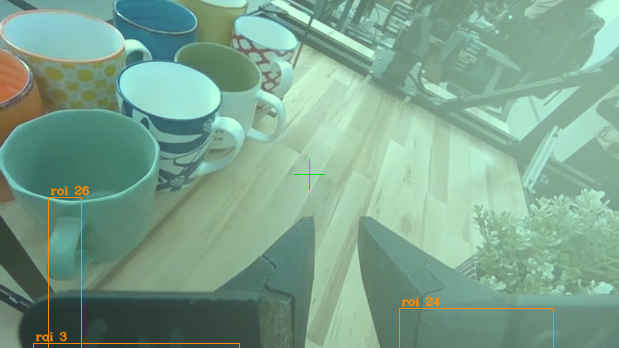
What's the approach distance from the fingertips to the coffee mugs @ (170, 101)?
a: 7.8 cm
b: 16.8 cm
b
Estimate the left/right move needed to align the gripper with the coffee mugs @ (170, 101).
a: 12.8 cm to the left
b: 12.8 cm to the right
a
